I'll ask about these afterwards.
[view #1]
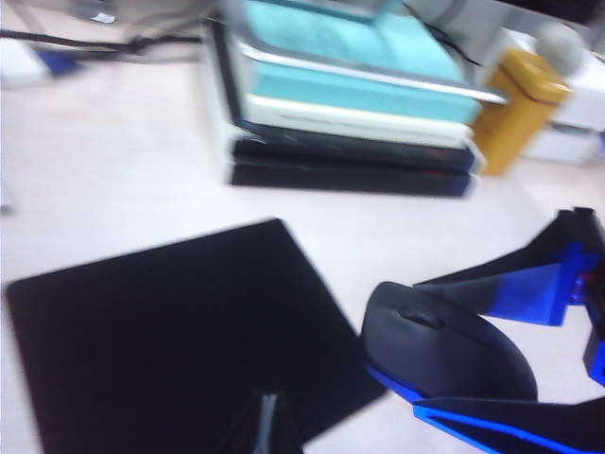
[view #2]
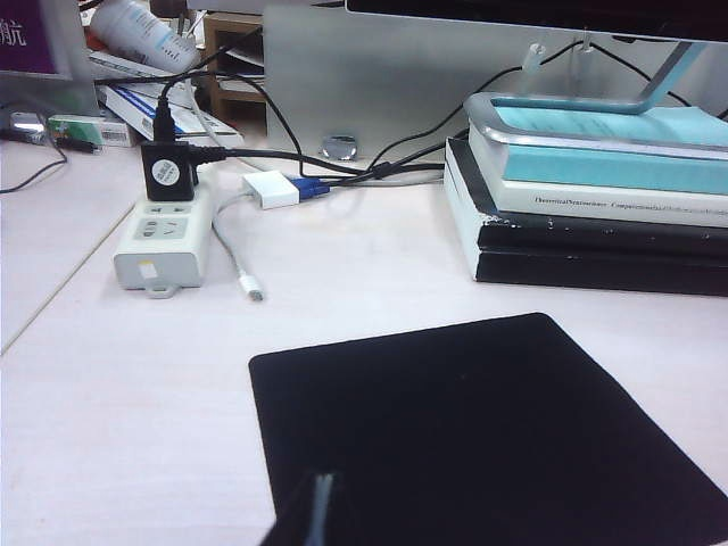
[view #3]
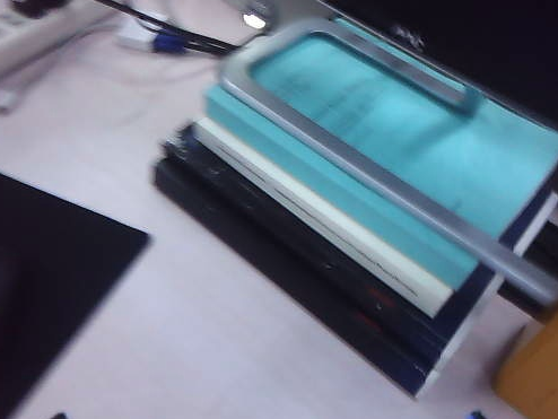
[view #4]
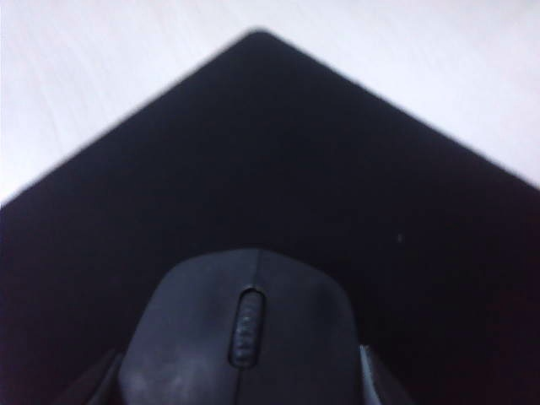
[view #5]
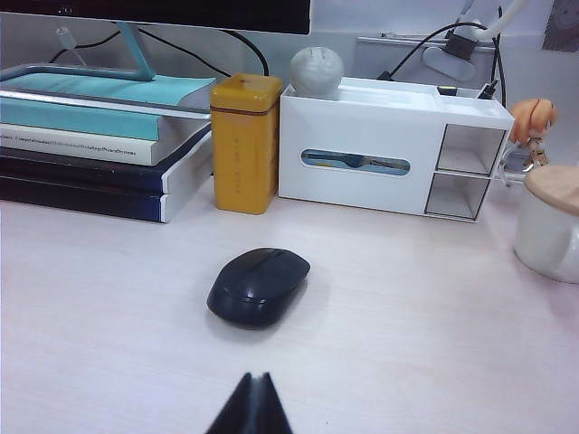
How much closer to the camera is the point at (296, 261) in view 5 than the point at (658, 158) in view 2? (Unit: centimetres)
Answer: 7.1 cm.
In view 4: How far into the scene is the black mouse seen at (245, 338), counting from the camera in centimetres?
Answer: 8.7 cm.
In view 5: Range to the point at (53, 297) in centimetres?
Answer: 32.7 cm.
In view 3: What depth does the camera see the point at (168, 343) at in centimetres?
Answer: 38.0 cm.
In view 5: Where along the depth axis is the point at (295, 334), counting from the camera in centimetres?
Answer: 30.8 cm.
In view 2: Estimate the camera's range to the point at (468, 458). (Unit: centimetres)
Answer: 27.1 cm.
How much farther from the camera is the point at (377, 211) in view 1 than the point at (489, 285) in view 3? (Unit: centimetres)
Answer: 7.7 cm.
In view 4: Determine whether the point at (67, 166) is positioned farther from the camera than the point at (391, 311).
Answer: Yes.
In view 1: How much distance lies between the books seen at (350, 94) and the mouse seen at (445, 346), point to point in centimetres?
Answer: 28.8 cm.
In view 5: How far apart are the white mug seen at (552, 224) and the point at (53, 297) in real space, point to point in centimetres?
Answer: 41.7 cm.
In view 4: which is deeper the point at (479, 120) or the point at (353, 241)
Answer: The point at (479, 120).
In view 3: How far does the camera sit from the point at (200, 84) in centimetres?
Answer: 57.8 cm.
